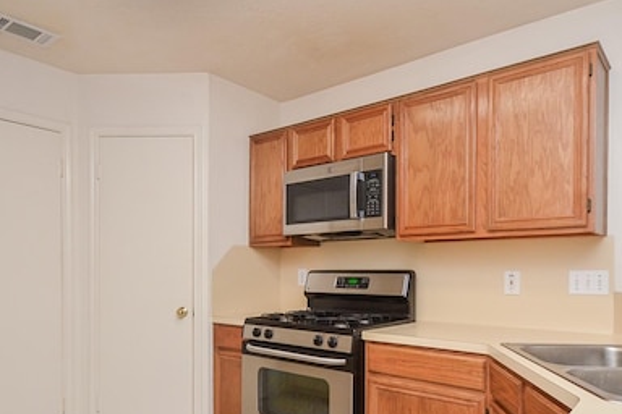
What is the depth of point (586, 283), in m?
2.156
